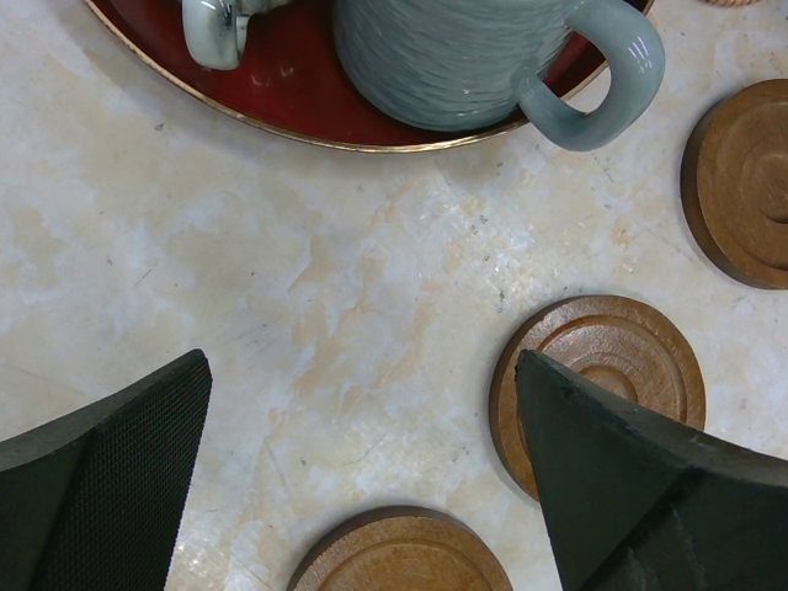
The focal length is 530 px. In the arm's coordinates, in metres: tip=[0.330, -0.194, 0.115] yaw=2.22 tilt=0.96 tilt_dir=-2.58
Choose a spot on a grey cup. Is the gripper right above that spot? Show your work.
Grey cup: pixel (446, 60)
Where the gripper would land: (336, 355)
Offset right in the image ≈ 0.033 m
Offset up in the image ≈ 0.106 m
Image right, in the arm's axes = (cos(yaw), sin(yaw)) = (cos(2.22), sin(2.22)) = (-0.605, 0.797)
Image up, in the arm's axes = (-sin(yaw), cos(yaw)) = (-0.797, -0.605)
Move = offset right * image right + offset up * image up = 0.033 * (-0.605, 0.797) + 0.106 * (-0.797, -0.605) = (-0.104, -0.038) m
Goal = tip + move = (0.330, -0.194) + (-0.104, -0.038) = (0.226, -0.232) m
Distance to move = sqrt((-0.104)^2 + (-0.038)^2) = 0.111 m
Lined up (within 0.02 m)? 0.111 >= 0.02, so no
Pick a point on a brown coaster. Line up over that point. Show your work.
Brown coaster: pixel (778, 156)
Where the gripper would land: (336, 355)
Offset right in the image ≈ 0.232 m
Offset up in the image ≈ 0.104 m
Image right, in the arm's axes = (cos(yaw), sin(yaw)) = (cos(2.22), sin(2.22)) = (-0.605, 0.797)
Image up, in the arm's axes = (-sin(yaw), cos(yaw)) = (-0.797, -0.605)
Move = offset right * image right + offset up * image up = 0.232 * (-0.605, 0.797) + 0.104 * (-0.797, -0.605) = (-0.223, 0.122) m
Goal = tip + move = (0.330, -0.194) + (-0.223, 0.122) = (0.107, -0.072) m
Distance to move = sqrt((-0.223)^2 + 0.122^2) = 0.254 m
Lined up before moving (within 0.02 m)? 0.254 >= 0.02, so no
